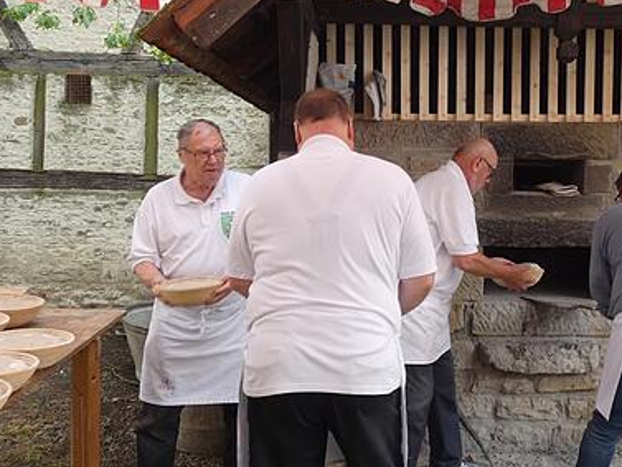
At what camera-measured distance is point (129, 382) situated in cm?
649

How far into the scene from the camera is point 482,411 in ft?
14.8

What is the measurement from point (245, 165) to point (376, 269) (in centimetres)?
595

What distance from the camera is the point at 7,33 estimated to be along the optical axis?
831 centimetres

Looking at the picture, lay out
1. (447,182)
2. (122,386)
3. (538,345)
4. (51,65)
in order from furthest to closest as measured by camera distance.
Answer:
(51,65)
(122,386)
(538,345)
(447,182)

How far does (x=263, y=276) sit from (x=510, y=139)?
2.41m

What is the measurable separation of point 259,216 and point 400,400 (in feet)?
2.46

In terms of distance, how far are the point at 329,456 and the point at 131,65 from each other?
5.60 metres

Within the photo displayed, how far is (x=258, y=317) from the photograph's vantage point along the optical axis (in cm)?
248

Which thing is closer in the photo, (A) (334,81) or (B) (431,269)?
(B) (431,269)

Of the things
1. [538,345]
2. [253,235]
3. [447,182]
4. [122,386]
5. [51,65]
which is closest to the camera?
[253,235]

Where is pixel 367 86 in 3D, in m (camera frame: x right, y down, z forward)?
(0.30, -0.76, 4.05)

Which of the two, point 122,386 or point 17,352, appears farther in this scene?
point 122,386

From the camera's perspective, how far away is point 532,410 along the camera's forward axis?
14.7 feet

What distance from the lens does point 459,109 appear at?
13.4 feet

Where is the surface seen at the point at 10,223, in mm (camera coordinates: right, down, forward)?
(-3068, -98, 8468)

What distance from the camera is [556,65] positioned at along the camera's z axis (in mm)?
4100

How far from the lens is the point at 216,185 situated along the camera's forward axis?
383 cm

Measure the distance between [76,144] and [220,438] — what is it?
4688 millimetres

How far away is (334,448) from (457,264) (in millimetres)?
1051

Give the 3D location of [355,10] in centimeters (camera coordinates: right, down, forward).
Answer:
(23, -114, 403)

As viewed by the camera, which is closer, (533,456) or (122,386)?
(533,456)

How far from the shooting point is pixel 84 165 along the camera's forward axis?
8.43 m
